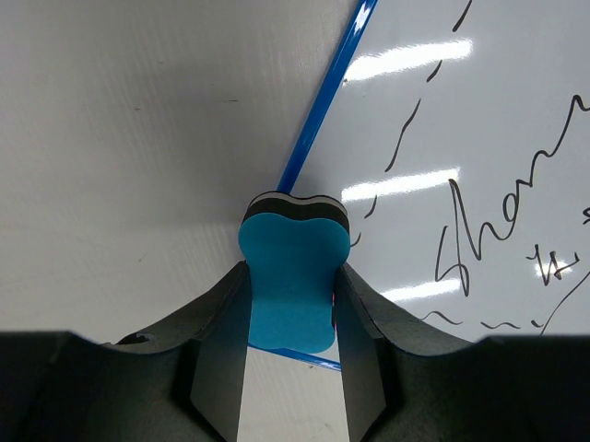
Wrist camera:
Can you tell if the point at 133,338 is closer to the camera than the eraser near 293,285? yep
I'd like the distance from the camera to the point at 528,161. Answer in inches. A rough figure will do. 6 inches
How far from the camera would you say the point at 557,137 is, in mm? 153 millimetres
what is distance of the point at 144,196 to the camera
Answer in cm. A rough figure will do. 16 centimetres
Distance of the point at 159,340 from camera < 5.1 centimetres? nope
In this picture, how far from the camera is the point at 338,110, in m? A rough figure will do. 0.15 metres
